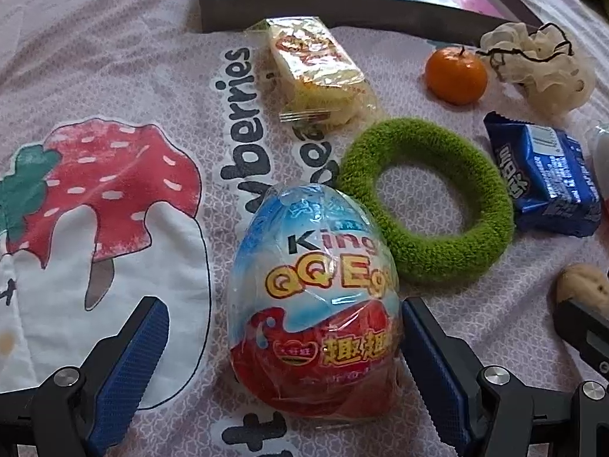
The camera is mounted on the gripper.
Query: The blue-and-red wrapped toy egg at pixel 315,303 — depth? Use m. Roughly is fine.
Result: Estimated at 0.09 metres.
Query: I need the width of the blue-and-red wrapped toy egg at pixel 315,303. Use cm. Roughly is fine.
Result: 5 centimetres, roughly.
